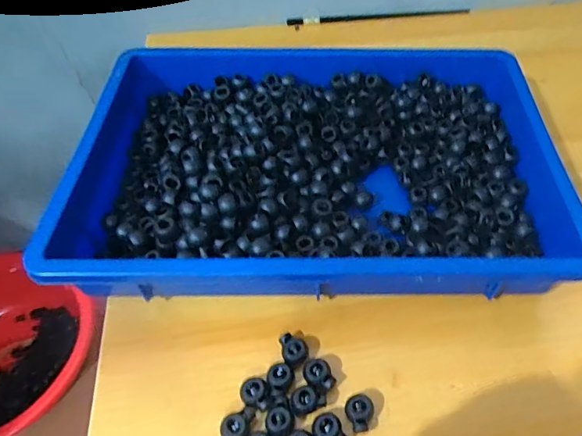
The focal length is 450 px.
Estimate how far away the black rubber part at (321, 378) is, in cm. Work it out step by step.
Endpoints: (309, 360), (328, 392)
True span ≈ 2.4 cm
Apparent span = √((328 - 309)² + (392 - 360)²) = 37 px
Distance = focal length × true span / apparent span = 450 × 2.4 / 37 = 29.2 cm
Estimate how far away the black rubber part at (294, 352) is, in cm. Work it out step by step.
Endpoints: (293, 334), (293, 367)
True span ≈ 2.2 cm
Apparent span = 367 - 334 = 33 px
Distance = focal length × true span / apparent span = 450 × 2.2 / 33 = 30.0 cm
